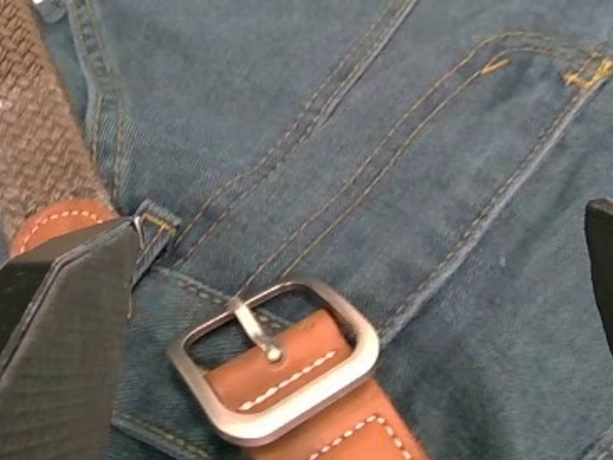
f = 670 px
(1) Find the true width of the silver buckle at x=242, y=428. Give it in centimetres. No need to be exact.
Solution: 5 cm
